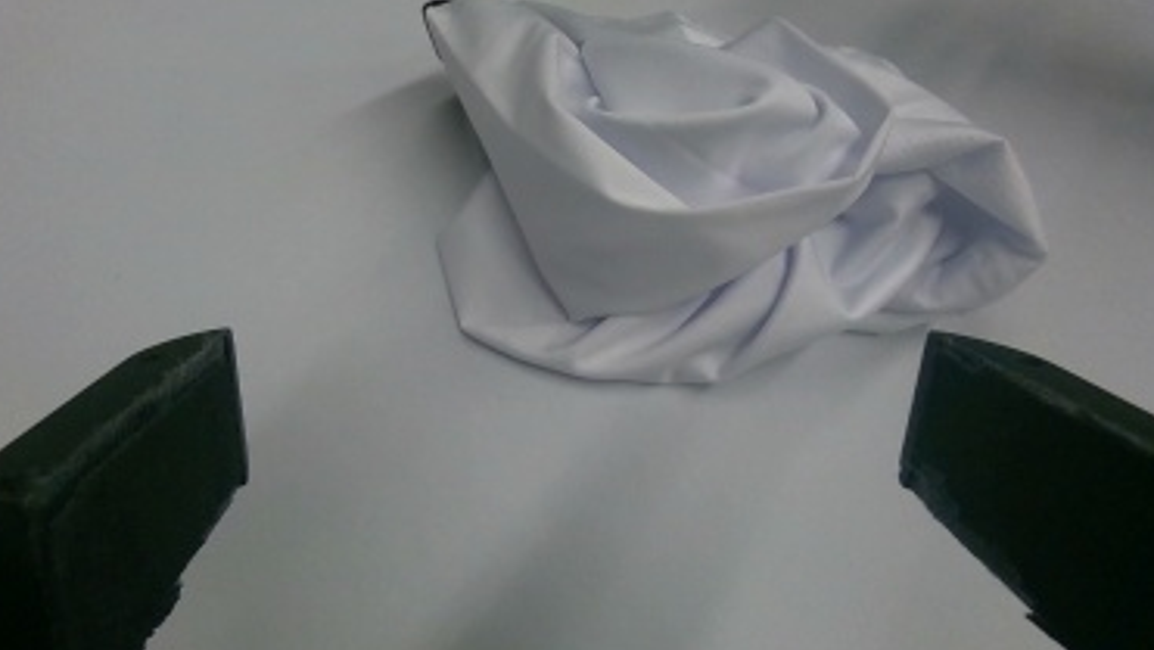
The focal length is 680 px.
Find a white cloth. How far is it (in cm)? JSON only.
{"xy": [738, 203], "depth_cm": 16.4}
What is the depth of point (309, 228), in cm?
23.0
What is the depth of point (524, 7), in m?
0.225
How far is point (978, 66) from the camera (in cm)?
35.1
